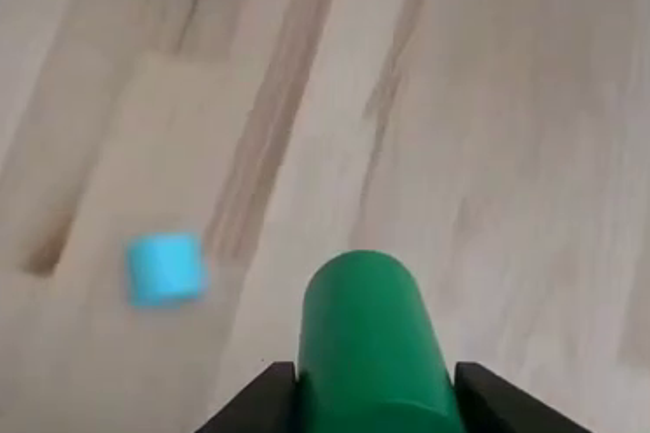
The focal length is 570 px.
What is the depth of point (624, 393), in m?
0.27
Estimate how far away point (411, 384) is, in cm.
8.8
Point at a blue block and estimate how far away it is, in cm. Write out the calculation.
Location: (166, 269)
Edge pixels: (129, 273), (202, 266)
Size in pixels = √((202 − 129)² + (273 − 266)²) = 73 px
Actual size ≈ 3.4 cm
Distance from the camera = focal length × actual size / size in pixels = 570 × 3.4 / 73 = 26.5 cm
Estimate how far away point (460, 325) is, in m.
0.28
